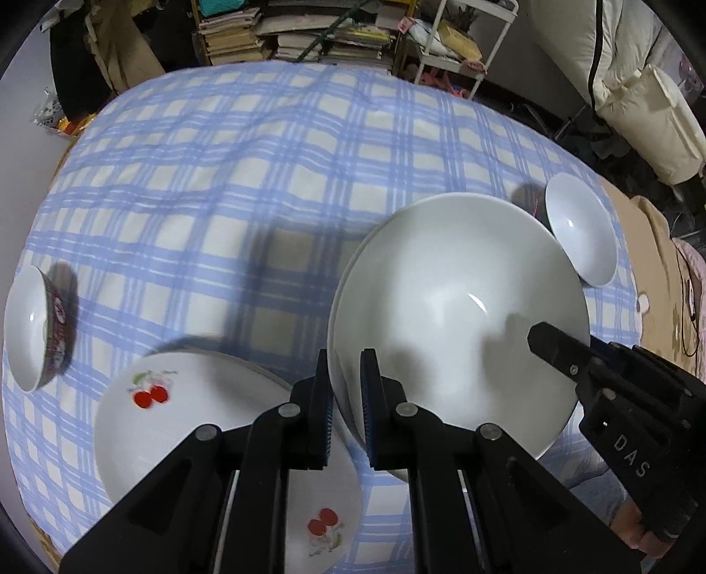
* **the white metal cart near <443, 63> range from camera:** 21 in.
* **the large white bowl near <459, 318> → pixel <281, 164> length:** 7 in.
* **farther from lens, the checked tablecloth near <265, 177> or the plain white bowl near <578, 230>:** The plain white bowl.
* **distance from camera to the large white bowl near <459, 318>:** 6 in.
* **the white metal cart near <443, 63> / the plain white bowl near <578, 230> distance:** 24 in.
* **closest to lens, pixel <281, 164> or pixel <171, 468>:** Pixel <171, 468>.
